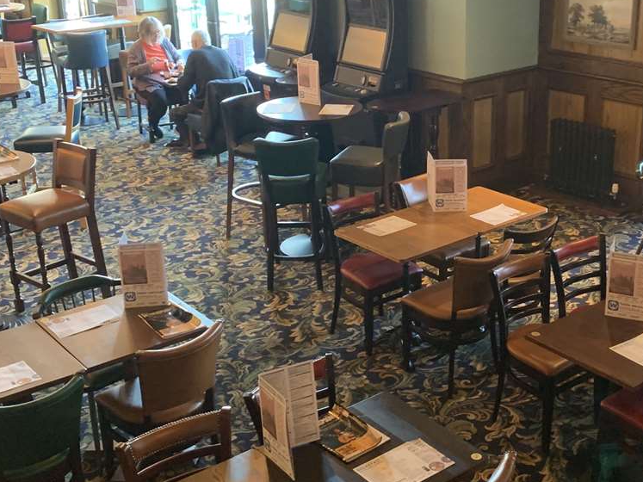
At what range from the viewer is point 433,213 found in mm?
5519

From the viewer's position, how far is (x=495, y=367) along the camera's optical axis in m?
5.21

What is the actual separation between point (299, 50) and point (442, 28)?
1565mm

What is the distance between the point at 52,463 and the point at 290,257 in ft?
9.32

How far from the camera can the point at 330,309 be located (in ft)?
19.7

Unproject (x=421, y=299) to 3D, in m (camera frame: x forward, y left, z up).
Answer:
(5.02, -0.56, -0.32)

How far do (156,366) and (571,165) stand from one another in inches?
198

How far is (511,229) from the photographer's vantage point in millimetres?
6986

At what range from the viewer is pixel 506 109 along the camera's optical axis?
309 inches

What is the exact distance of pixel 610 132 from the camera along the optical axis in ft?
24.4

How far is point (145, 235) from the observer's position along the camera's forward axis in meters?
7.32

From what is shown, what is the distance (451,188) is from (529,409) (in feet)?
4.79

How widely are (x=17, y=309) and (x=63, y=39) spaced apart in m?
5.39

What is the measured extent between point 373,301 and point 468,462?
2.11 meters

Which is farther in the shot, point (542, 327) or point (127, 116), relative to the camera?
point (127, 116)

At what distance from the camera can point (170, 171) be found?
8.85 metres

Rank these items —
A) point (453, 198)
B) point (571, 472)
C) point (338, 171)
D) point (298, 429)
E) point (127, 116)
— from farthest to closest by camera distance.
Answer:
point (127, 116) → point (338, 171) → point (453, 198) → point (571, 472) → point (298, 429)

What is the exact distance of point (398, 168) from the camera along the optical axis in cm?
707

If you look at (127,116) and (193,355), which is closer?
(193,355)

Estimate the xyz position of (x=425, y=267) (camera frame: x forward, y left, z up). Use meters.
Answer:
(6.44, -0.75, -0.19)

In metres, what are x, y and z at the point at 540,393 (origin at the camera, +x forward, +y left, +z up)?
(4.37, -1.08, -0.75)

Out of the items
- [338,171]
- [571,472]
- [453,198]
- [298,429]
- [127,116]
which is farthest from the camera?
[127,116]

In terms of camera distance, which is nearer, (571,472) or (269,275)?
(571,472)
